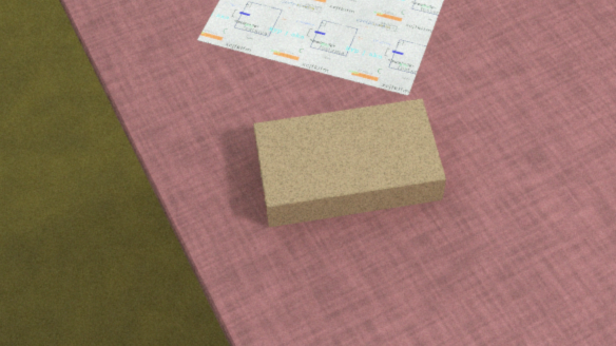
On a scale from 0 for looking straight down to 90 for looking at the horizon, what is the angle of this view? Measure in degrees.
approximately 33 deg
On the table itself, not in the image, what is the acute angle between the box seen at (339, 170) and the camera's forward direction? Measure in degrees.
approximately 84 deg
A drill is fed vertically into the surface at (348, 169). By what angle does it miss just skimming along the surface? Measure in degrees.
approximately 90 deg
